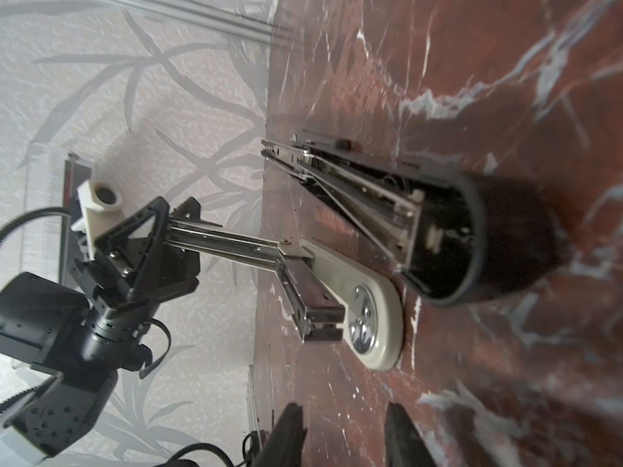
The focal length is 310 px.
(1) Compute the depth of the beige stapler at (335, 269) in camera coordinates.
Solution: 173 mm
(2) Which is nearest the camera out of the point at (177, 111) and the desk at (622, 109)?
Solution: The desk at (622, 109)
(3) Work out how far the point at (14, 126) is from the camera's viewpoint.
Solution: 634 mm
(4) At what distance from the camera does the point at (80, 371) appear?
Solution: 338 mm
(5) Which lies at a shorter distance from the camera: the point at (557, 186) or the point at (448, 427)?
Solution: The point at (557, 186)
